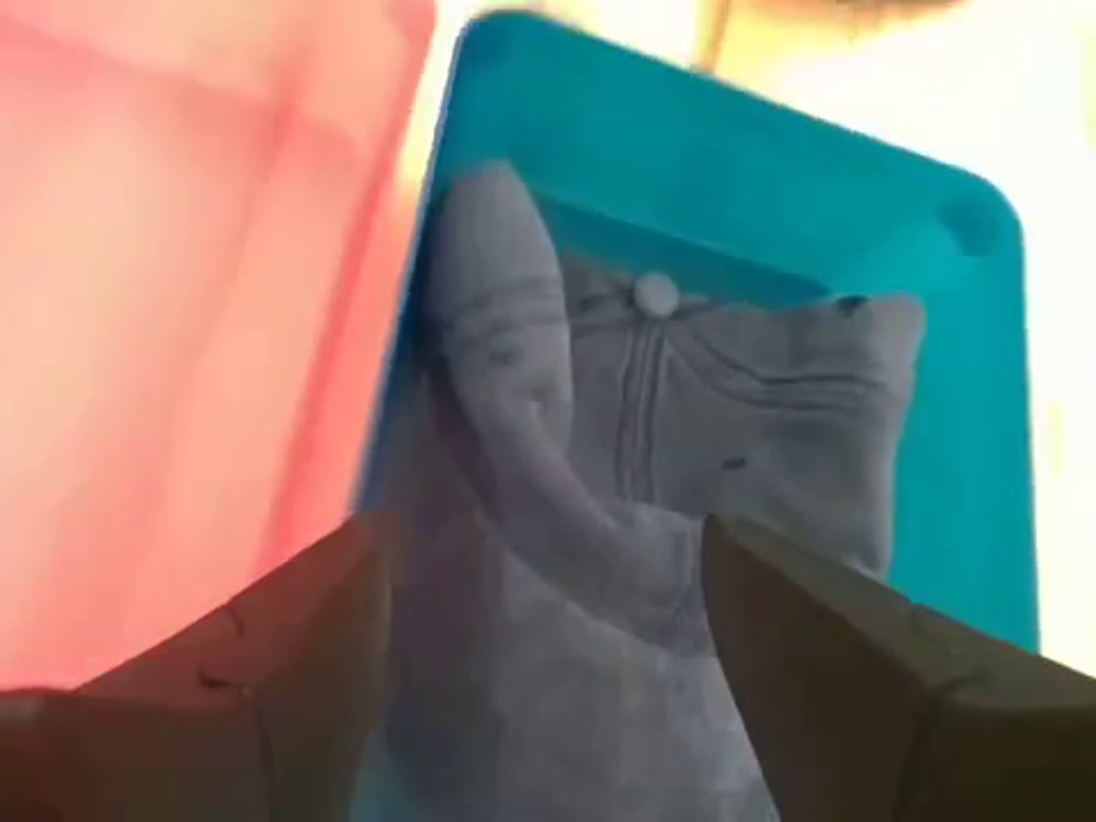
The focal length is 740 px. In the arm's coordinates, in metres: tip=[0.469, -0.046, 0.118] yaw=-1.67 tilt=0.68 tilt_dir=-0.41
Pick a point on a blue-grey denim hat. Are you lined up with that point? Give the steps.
Blue-grey denim hat: at (647, 457)
Going straight down, the gripper lands at: (443, 579)
Offset right in the image ~ 0.067 m
Offset up in the image ~ 0.040 m
Image right, in the arm's axes = (cos(yaw), sin(yaw)) = (cos(-1.67), sin(-1.67)) = (-0.099, -0.995)
Image up, in the arm's axes = (-sin(yaw), cos(yaw)) = (0.995, -0.099)
Move = offset right * image right + offset up * image up = 0.067 * (-0.099, -0.995) + 0.040 * (0.995, -0.099) = (0.033, -0.071) m
Goal = tip + move = (0.469, -0.046) + (0.033, -0.071) = (0.502, -0.117) m
Length of the move = sqrt(0.033**2 + (-0.071)**2) = 0.078 m
Lined up (within 0.02 m)? 0.078 >= 0.02, so no
